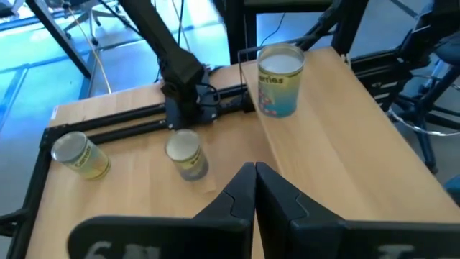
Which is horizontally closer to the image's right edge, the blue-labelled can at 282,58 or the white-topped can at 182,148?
The blue-labelled can.

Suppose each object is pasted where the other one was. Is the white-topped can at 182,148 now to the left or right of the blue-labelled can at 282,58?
Right.

